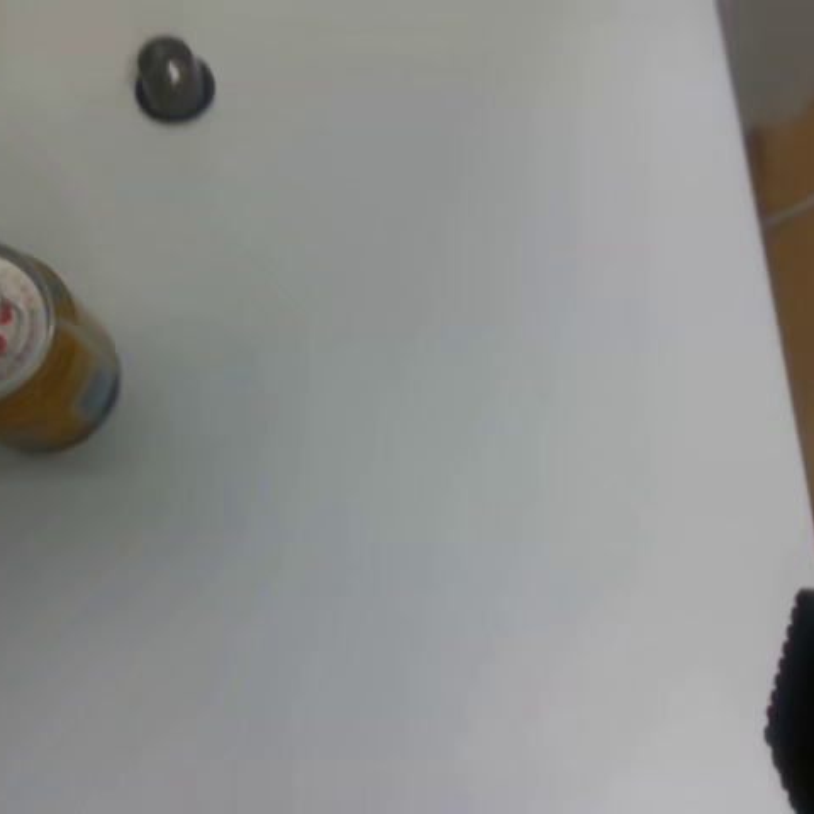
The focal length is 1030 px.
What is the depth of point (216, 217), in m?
0.459
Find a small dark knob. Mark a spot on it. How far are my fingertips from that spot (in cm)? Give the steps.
Where the fingertips would meet: at (357, 665), depth ≈ 12.0 cm
Small dark knob: at (173, 78), depth ≈ 44.7 cm
Forward = object depth - fingertip depth = 44.7 - 12.0 = 32.7 cm
Right of the fingertips ≈ -7.2 cm
Down from the fingertips ≈ -17.2 cm
Total distance = √(forward² + right² + down²) = √(32.7² + (-7.2)² + (-17.2)²) = 37.6 cm
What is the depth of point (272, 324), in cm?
44.7
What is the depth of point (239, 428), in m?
0.436
